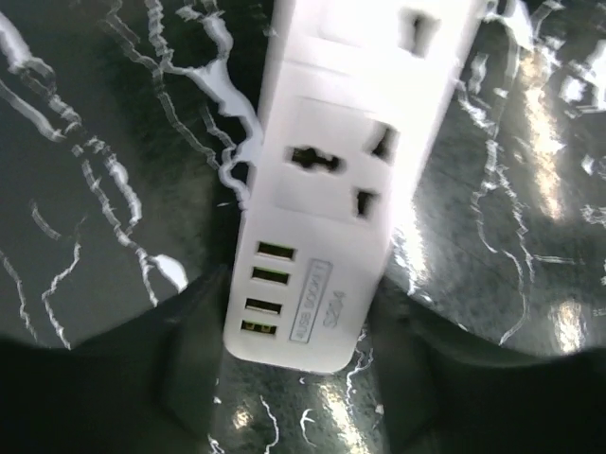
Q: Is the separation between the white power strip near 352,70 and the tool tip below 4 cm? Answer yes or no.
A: no
